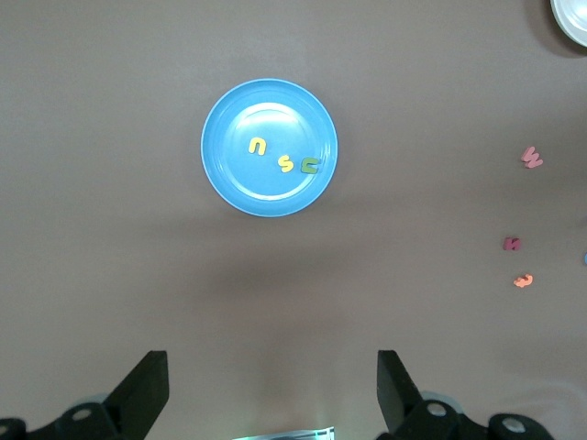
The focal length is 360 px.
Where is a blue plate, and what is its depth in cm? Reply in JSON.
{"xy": [270, 144], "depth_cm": 53.3}
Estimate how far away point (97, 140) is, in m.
0.51
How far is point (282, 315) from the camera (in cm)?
60.8
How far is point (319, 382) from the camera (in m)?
0.65
